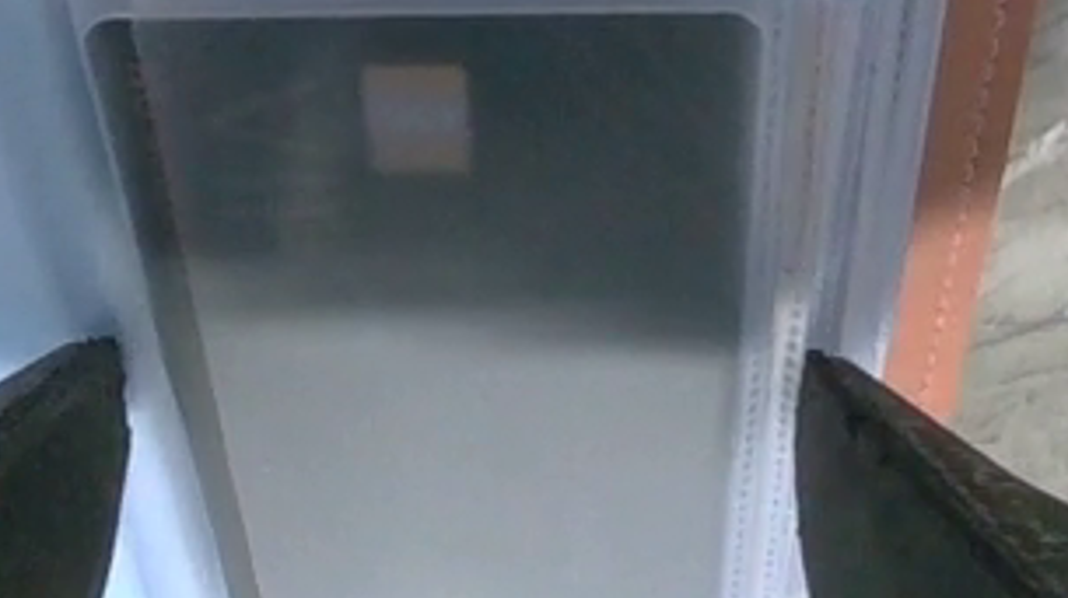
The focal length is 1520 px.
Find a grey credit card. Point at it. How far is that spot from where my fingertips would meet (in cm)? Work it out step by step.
Where the fingertips would meet: pixel (456, 379), depth ~ 14.9 cm
Grey credit card: pixel (442, 201), depth ~ 13.1 cm
Forward = object depth - fingertip depth = 13.1 - 14.9 = -1.8 cm
Right of the fingertips ~ 0.0 cm
Down from the fingertips ~ -1.7 cm
Total distance = sqrt(forward**2 + right**2 + down**2) = sqrt((-1.8)**2 + 0.0**2 + (-1.7)**2) = 2.5 cm
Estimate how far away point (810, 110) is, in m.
0.130
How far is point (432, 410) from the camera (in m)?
0.147
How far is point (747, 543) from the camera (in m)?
0.161
